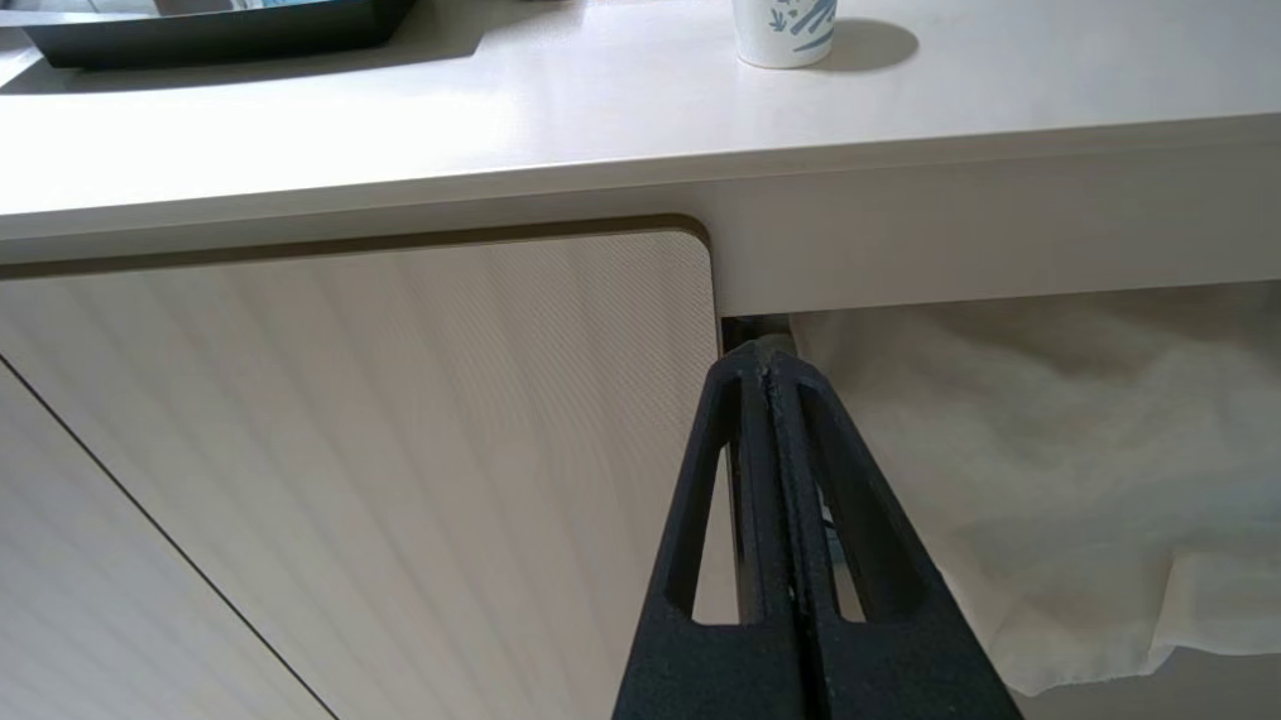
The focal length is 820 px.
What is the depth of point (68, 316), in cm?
44.4
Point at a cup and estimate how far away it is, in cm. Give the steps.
Position in the image: (768, 17)
Edge pixels: (733, 6), (836, 6)
Span in the image = 836 - 733 = 103 px
True span: about 5.4 cm
Depth = focal length * true span / span in the image = 820 * 5.4 / 103 = 43.0 cm
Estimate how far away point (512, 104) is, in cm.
44.1
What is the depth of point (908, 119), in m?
0.40
